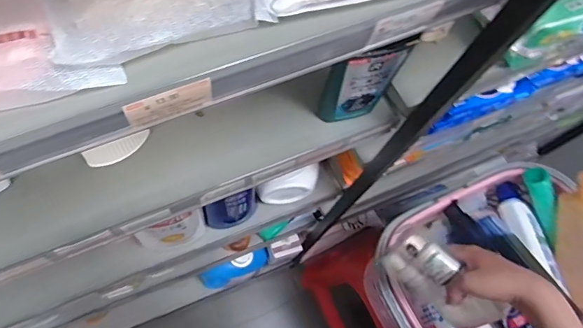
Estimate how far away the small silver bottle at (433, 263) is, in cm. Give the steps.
Endpoints: (405, 239), (454, 277)
Actual size ≈ 8.3 cm
Size in the image = sqrt((454 - 405)^2 + (277 - 239)^2) = 62 px
Focal length ≈ 440 px
Distance = focal length * actual size / size in the image = 440 * 8.3 / 62 = 58.9 cm
